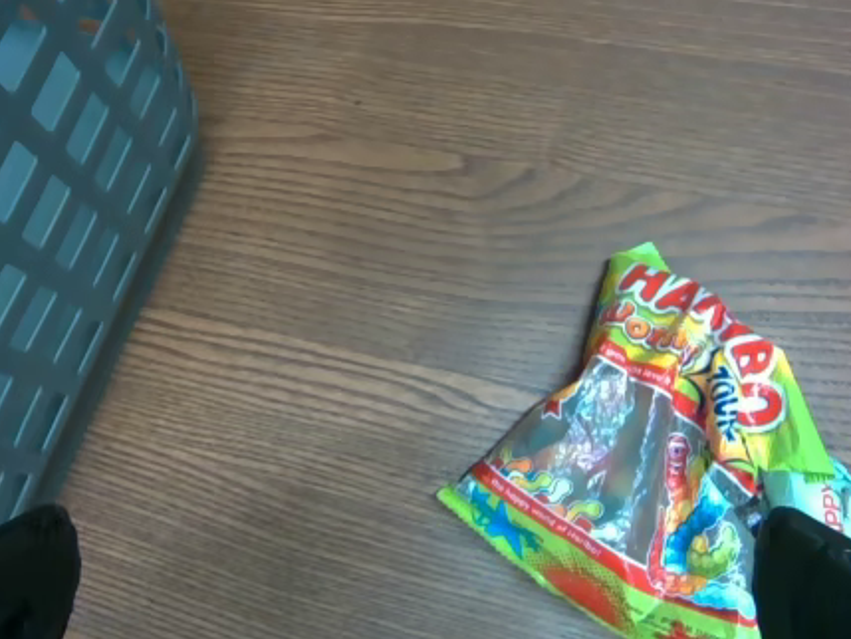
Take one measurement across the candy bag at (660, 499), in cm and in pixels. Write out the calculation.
Actual size ≈ 13.4 cm
Edges: (582, 607), (772, 348)
Size in pixels = √((772 − 582)² + (607 − 348)²) = 321 px
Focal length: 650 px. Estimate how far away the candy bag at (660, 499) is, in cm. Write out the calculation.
Distance = focal length × actual size ÷ size in pixels = 650 × 13.4 ÷ 321 = 27.1 cm
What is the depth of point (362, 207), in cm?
35.8
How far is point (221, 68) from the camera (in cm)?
39.7
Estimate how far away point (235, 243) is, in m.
0.359
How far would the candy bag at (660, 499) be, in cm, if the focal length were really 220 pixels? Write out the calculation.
Distance = focal length × actual size ÷ size in pixels = 220 × 13.4 ÷ 321 = 9.2 cm
